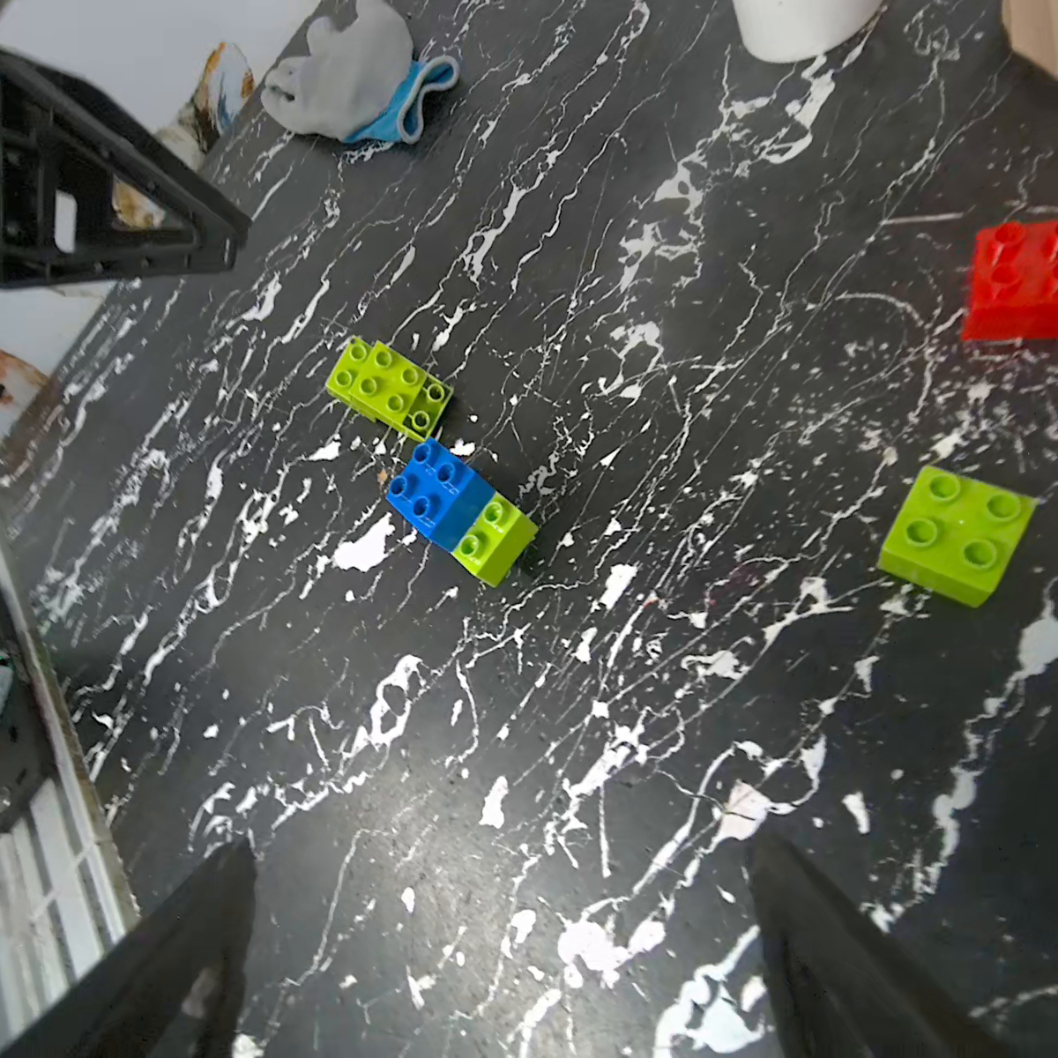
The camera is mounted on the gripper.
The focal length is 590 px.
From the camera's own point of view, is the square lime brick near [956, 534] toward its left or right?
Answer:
Right
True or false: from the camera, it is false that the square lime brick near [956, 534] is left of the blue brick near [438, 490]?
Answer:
True
